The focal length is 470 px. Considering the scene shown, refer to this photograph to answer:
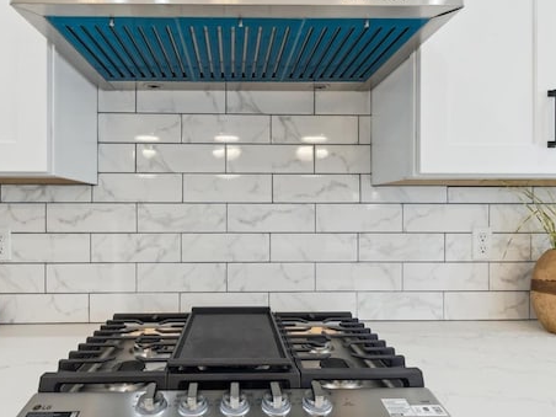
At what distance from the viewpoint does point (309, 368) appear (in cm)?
108

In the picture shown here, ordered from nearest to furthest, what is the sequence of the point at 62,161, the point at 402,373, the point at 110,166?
the point at 402,373
the point at 62,161
the point at 110,166

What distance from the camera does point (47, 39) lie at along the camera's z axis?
3.85ft

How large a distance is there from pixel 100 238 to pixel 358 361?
93cm

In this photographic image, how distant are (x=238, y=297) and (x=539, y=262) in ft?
3.23

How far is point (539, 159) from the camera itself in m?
1.34

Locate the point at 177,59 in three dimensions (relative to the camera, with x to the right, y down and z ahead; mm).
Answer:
(-286, -423, 1322)

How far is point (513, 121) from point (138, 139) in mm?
1136

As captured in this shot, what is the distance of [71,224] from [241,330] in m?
0.70

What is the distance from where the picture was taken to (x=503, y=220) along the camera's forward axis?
5.58 feet

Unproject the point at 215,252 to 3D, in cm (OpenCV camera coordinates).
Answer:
(-21, 15, 160)

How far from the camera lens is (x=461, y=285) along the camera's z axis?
170 centimetres

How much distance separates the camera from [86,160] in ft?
4.74

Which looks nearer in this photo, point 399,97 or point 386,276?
point 399,97

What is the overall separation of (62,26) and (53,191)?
25.1 inches

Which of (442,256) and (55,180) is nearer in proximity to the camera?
(55,180)

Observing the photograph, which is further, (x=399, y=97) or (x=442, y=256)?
(x=442, y=256)

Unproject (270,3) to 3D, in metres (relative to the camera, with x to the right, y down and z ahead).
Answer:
(-0.02, -0.44, 1.02)

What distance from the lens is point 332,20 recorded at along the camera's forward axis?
1.10m

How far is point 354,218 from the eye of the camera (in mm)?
1652

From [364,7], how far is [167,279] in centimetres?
104

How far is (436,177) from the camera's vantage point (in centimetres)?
133

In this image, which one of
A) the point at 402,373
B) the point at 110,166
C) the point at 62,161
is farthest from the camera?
the point at 110,166
